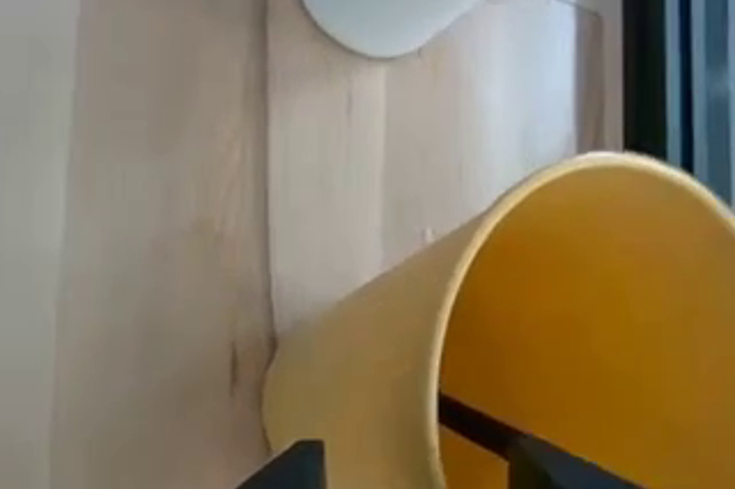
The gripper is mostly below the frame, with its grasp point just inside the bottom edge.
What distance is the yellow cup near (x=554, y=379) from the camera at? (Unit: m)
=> about 0.17 m
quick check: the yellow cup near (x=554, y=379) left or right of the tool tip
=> right
